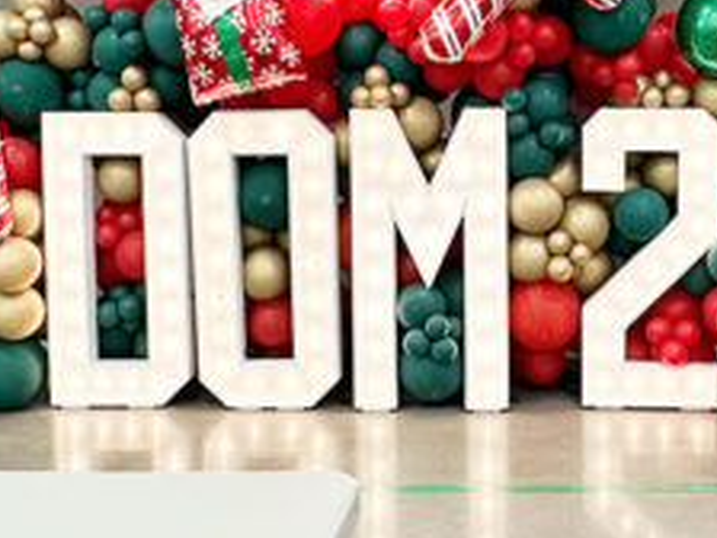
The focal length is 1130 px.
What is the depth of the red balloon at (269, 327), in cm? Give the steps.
Edges: (269, 300), (269, 357)
True span ≈ 22.1 cm
Apparent span = 357 - 300 = 57 px
Distance from the camera = focal length · true span / apparent span = 1130 · 22.1 / 57 = 438.1 cm
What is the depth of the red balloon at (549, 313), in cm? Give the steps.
Edges: (545, 280), (545, 353)
True span ≈ 27.2 cm
Apparent span = 353 - 280 = 73 px
Distance from the camera = focal length · true span / apparent span = 1130 · 27.2 / 73 = 421.0 cm
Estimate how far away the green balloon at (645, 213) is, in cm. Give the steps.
Edges: (637, 186), (637, 249)
True span ≈ 23.3 cm
Apparent span = 249 - 186 = 63 px
Distance from the camera = focal length · true span / apparent span = 1130 · 23.3 / 63 = 417.9 cm
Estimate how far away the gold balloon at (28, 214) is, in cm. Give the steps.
Edges: (25, 189), (28, 240)
True span ≈ 19.2 cm
Apparent span = √((28 - 25)² + (240 - 189)²) = 51 px
Distance from the camera = focal length · true span / apparent span = 1130 · 19.2 / 51 = 425.4 cm
